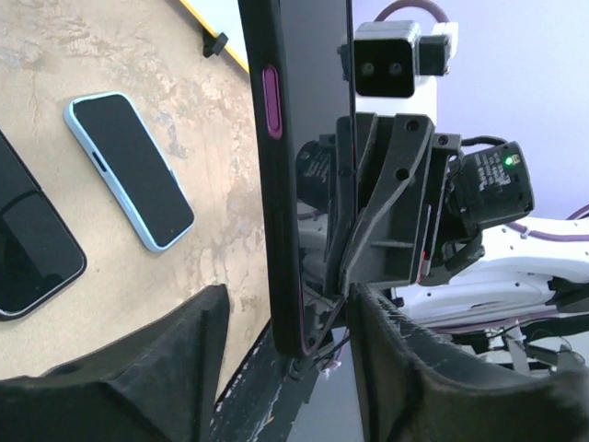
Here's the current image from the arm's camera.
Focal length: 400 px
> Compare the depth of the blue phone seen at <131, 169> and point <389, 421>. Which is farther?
blue phone seen at <131, 169>
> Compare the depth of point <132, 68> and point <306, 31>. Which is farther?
point <132, 68>
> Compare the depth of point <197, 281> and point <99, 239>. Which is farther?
point <197, 281>
